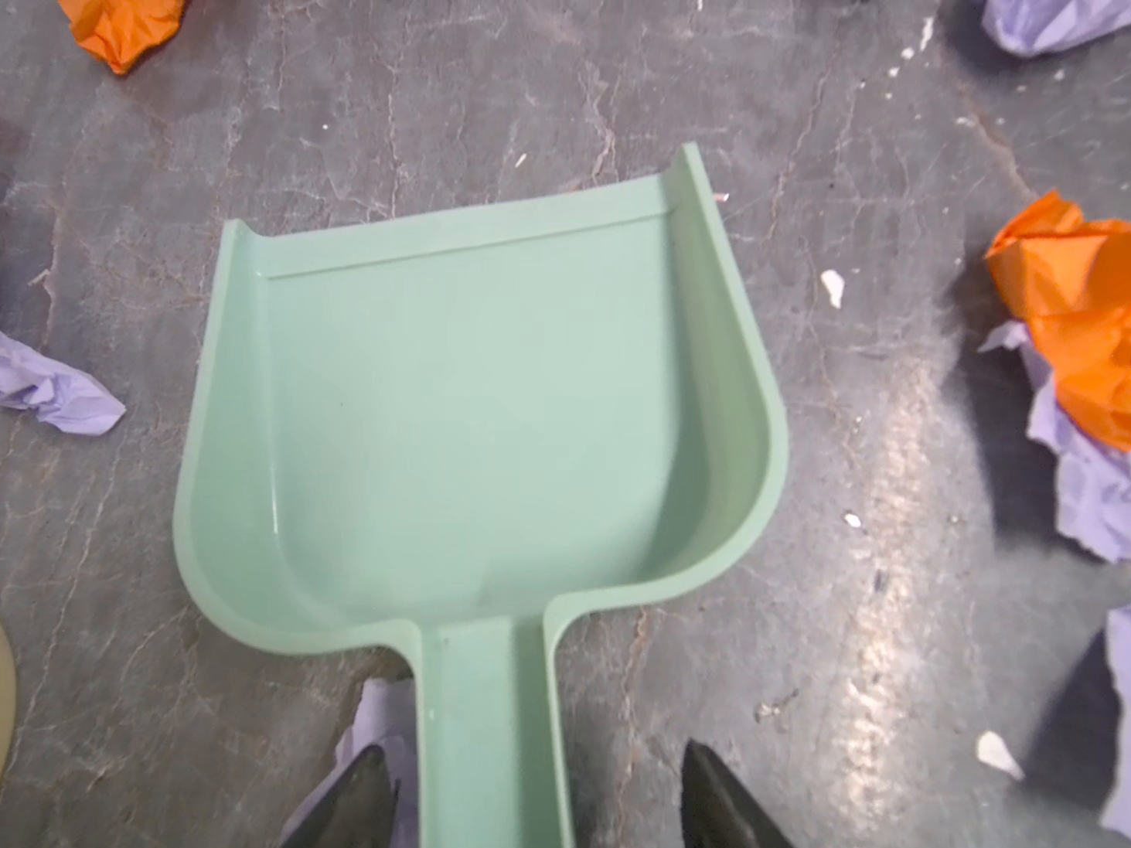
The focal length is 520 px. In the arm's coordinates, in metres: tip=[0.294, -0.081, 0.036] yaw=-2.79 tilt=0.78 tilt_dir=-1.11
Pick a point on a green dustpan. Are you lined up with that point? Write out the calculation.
Green dustpan: at (485, 452)
Where the gripper would land if lowered vertically: (534, 771)
Gap right in the image ~ -0.016 m
Gap up in the image ~ 0.068 m
Image right, in the arm's axes = (cos(yaw), sin(yaw)) = (cos(-2.79), sin(-2.79)) = (-0.939, -0.344)
Image up, in the arm's axes = (-sin(yaw), cos(yaw)) = (0.344, -0.939)
Move = gap right * image right + gap up * image up = -0.016 * (-0.939, -0.344) + 0.068 * (0.344, -0.939) = (0.038, -0.058) m
Target = tip + move = (0.294, -0.081) + (0.038, -0.058) = (0.332, -0.139) m
Distance to move = sqrt(0.038**2 + (-0.058)**2) = 0.069 m
Lined up (within 0.02 m)? 0.069 >= 0.02, so no
